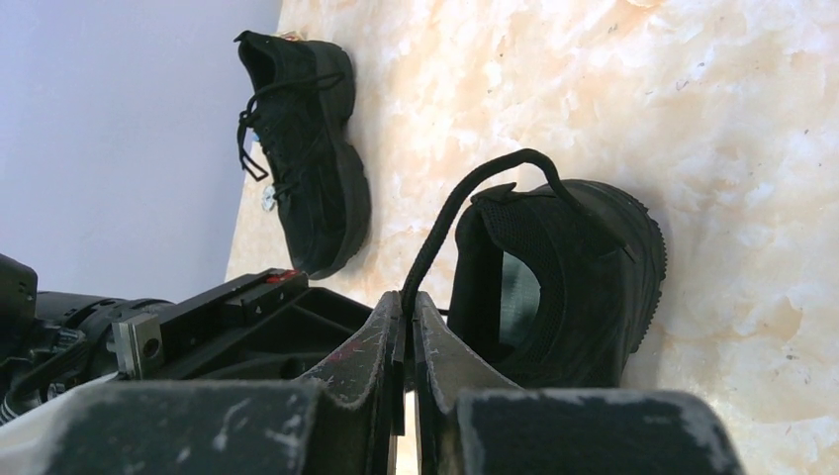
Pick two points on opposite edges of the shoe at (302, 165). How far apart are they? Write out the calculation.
Real size ~ 25.7 cm
Edge pixels: (285, 39), (318, 278)
Apparent size = sqrt((318 - 285)**2 + (278 - 39)**2) = 241 px
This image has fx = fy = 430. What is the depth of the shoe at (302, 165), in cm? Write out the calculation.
Depth = focal length * real size / apparent size = 430 * 25.7 / 241 = 45.9 cm
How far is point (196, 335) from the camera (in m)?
0.158
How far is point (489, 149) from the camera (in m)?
0.348
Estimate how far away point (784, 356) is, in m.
0.206
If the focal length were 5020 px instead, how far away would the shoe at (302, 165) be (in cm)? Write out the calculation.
Depth = focal length * real size / apparent size = 5020 * 25.7 / 241 = 535.3 cm
